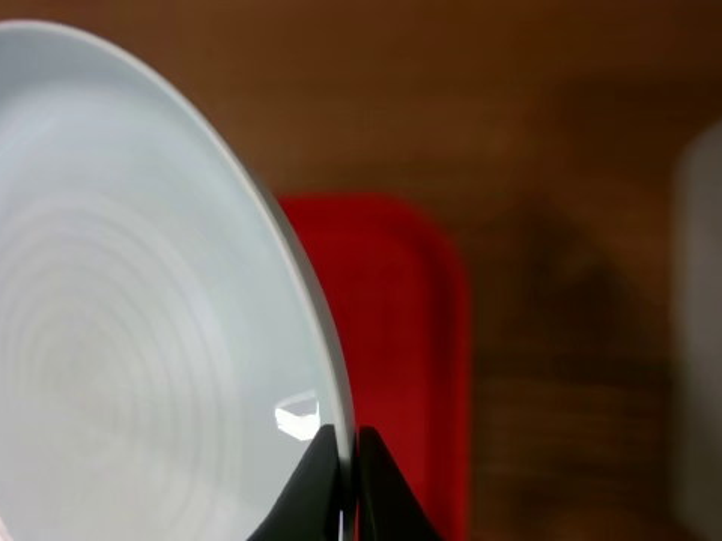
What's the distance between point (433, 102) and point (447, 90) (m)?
0.009 m
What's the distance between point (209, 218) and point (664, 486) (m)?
0.223 m
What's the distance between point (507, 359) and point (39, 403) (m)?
0.186 m
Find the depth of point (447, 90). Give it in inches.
9.7 in
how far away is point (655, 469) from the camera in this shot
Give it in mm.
216 mm
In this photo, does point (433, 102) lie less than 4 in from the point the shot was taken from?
nope
